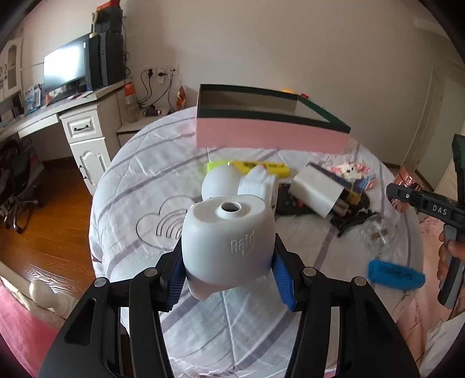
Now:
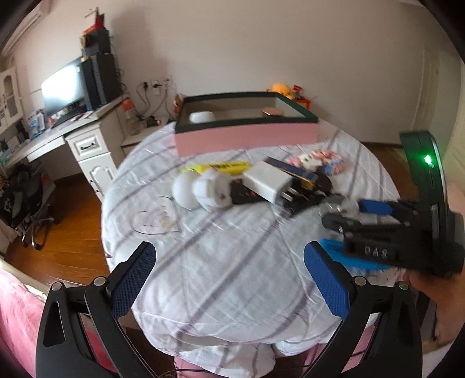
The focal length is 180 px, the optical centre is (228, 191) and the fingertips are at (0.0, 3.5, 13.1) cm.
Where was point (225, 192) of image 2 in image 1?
[275, 198]
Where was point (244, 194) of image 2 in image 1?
[290, 203]
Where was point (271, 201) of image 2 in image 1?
[323, 214]
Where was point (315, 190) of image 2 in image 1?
[359, 206]
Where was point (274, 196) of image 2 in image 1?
[328, 209]
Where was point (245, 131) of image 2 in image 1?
[277, 129]
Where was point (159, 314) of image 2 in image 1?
[182, 359]
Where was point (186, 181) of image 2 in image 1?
[226, 178]
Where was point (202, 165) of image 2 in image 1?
[231, 160]
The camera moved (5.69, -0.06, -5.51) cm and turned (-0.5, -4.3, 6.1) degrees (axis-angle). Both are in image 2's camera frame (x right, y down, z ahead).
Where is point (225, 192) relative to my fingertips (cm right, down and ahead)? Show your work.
Match in image 1: (275, 198)
Lens distortion: small
With the camera's turn undone = (275, 198) rotated by (0.5, 4.3, -6.1) degrees = (290, 191)
Disparity in x = 290 - 225 = 65 px
Pixels from centre = 290 - 228 = 62 px
Depth = (focal length * move right - pixels from centre * move ahead) / disparity = (180 * 5.69 - 62 * (-5.51)) / 65 = (1024.2 - (-341.62)) / 65 = 1365.82 / 65 = 21.0 cm
Right of the camera = (x - centre x) * depth / focal length = (225 - 228) * 21.0 / 180 = -0.3 cm
Down from the camera = (y - centre y) * depth / focal length = (192 - 191) * 21.0 / 180 = 0.1 cm
From the fingertips = (right, down, depth) - fingertips = (-0.3, 0.1, 21.0) - (0.0, 3.5, 13.1) = (-0.3, -3.4, 7.9) cm
If I closed now, would that point be between the fingertips? no
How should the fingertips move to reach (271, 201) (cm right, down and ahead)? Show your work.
Match in image 1: (323, 214)
Lens distortion: too large to triangulate
Depth by eye ≈ 20.2 cm
Right of the camera ≈ 5.0 cm
Down from the camera ≈ 1.1 cm
From the fingertips = (right, down, depth) - fingertips = (5.0, 1.1, 20.2) - (0.0, 3.5, 13.1) = (5.0, -2.4, 7.1) cm
If I closed now, would that point be between the fingertips? no
